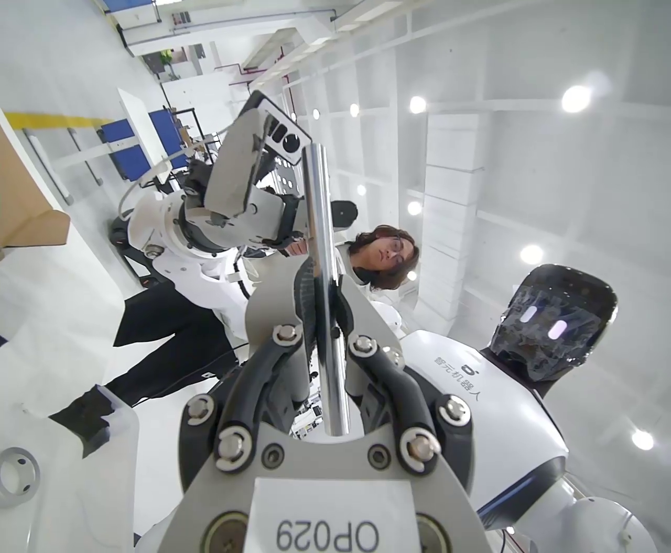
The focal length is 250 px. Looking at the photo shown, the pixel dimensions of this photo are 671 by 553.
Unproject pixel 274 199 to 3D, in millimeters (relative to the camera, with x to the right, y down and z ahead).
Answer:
(-43, -69, 209)

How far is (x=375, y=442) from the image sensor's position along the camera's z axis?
0.062m

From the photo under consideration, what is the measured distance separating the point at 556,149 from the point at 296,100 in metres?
5.877

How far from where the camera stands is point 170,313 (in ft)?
2.794

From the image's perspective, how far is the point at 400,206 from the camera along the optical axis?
4810 mm

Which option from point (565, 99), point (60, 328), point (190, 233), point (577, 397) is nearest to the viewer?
point (190, 233)

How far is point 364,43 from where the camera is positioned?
402.2cm

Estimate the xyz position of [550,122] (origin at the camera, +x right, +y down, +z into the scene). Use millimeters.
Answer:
(2440, -1728, 2521)

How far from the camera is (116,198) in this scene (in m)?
2.197

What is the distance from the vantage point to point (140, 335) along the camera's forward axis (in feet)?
2.765

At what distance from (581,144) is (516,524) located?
362.2 cm

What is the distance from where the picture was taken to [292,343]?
0.087 metres

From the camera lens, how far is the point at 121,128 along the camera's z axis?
2184 mm

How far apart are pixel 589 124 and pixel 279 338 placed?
377.8 cm

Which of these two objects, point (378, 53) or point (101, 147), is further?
point (378, 53)

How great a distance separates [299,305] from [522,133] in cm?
396.3

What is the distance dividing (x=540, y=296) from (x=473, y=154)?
11.553 ft

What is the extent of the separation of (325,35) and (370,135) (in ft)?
6.188

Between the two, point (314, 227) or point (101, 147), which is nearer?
point (314, 227)

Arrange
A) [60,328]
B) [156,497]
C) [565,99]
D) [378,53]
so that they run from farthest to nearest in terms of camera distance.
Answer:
[378,53] → [565,99] → [156,497] → [60,328]

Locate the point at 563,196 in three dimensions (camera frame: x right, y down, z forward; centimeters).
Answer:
(269.5, -96.4, 268.1)

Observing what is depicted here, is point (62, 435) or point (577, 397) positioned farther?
point (577, 397)

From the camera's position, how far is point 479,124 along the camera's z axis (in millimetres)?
2979
